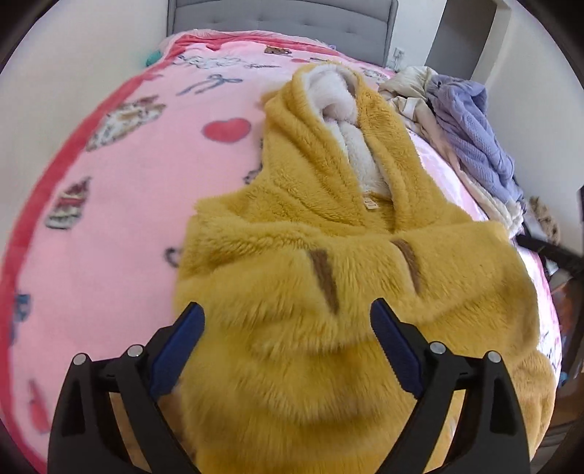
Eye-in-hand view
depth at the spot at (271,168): 0.23 metres.
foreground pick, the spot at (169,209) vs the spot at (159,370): The spot at (159,370).
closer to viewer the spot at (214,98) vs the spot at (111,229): The spot at (111,229).
